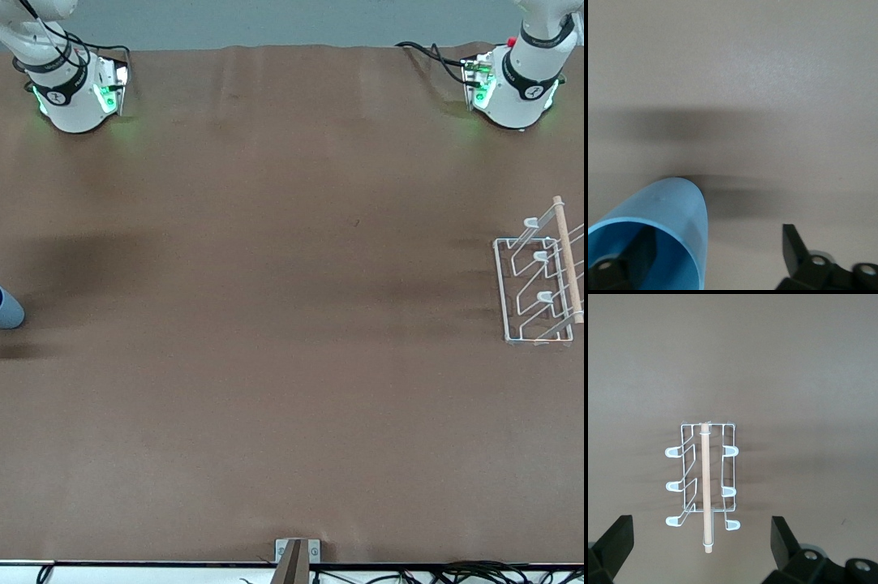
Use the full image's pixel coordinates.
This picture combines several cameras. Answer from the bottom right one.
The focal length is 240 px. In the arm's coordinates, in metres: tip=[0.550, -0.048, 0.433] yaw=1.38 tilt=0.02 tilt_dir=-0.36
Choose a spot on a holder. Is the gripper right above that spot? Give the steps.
Holder: pixel (703, 476)
Spot straight below the gripper: (713, 448)
Error right in the picture: about -0.015 m
Error up in the picture: about -0.027 m
Picture right, in the arm's axes = (cos(yaw), sin(yaw)) = (cos(1.38), sin(1.38)) = (0.190, 0.982)
Picture up, in the arm's axes = (-sin(yaw), cos(yaw)) = (-0.982, 0.190)
Move = error right * picture right + error up * picture up = -0.015 * (0.190, 0.982) + (-0.027) * (-0.982, 0.190) = (0.024, -0.020) m
Target = tip + move = (0.550, -0.048) + (0.024, -0.020) = (0.574, -0.068) m
Distance to move = sqrt(0.024^2 + (-0.020)^2) = 0.031 m
Lined up (within 0.02 m)? 0.031 >= 0.02, so no
